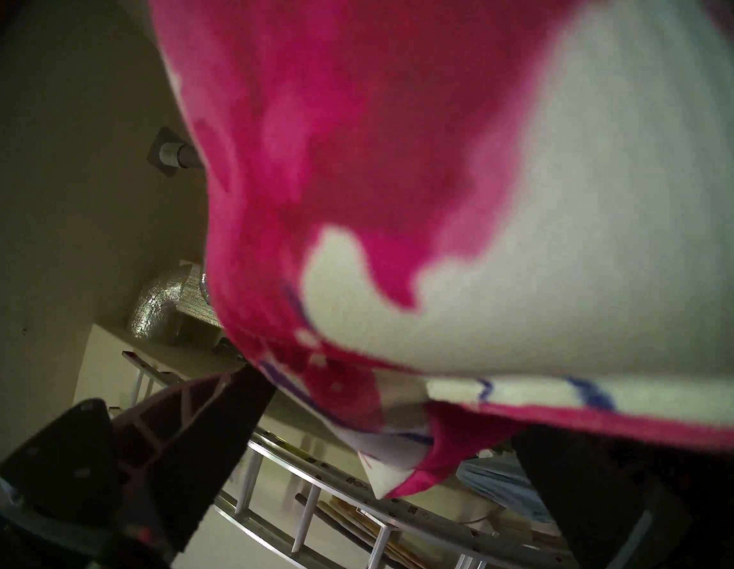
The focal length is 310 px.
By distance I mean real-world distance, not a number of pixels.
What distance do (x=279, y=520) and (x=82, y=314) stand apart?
171.4cm

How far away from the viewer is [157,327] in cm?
199.9

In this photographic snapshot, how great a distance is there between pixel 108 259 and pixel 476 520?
2520 millimetres

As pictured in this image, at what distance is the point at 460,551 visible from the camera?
0.841 m

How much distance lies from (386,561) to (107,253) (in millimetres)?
2298

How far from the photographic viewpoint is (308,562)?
1.028 m

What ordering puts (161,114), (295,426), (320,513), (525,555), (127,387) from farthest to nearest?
(161,114) > (127,387) > (295,426) > (320,513) > (525,555)

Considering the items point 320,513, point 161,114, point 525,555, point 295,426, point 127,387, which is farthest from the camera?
point 161,114

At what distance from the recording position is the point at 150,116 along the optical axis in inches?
70.68

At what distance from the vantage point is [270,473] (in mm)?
1415

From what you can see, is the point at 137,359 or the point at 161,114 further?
the point at 161,114

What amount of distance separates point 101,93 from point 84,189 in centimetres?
55.8

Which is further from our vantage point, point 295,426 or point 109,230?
point 109,230

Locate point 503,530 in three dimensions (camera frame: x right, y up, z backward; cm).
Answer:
(54.7, -100.5, -109.5)

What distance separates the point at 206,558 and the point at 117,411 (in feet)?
3.159

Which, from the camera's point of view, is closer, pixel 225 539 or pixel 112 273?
pixel 225 539

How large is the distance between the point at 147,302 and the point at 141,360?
0.505 meters

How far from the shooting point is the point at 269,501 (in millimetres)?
1390

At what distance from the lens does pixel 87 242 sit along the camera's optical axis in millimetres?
1669

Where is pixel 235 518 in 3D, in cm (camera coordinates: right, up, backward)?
(-55.7, -97.3, -116.0)

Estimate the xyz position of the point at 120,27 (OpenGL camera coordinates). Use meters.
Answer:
(-1.427, 1.457, -1.324)

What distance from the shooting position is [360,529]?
1.232m

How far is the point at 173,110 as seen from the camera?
6.359 ft
